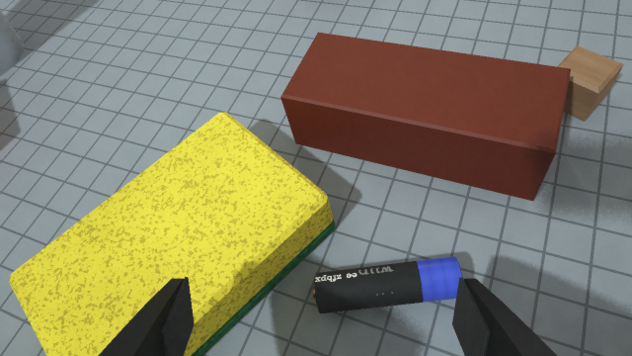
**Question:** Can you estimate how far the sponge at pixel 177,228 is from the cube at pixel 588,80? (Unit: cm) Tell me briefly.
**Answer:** approx 16.9 centimeters

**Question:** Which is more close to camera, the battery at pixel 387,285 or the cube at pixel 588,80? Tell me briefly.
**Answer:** I'd say the battery.

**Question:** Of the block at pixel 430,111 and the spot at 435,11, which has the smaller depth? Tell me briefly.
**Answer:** The block at pixel 430,111.

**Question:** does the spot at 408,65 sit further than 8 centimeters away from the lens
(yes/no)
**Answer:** Yes

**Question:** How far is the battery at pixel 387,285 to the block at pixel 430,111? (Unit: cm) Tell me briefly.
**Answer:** 6.4 centimeters or so.

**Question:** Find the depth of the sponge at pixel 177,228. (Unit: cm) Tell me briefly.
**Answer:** 16.4 centimeters, roughly.

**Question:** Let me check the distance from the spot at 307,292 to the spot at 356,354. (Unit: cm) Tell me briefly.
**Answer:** ~2.9 centimeters

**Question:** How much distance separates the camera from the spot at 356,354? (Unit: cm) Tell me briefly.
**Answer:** Maybe 15.5 centimeters.

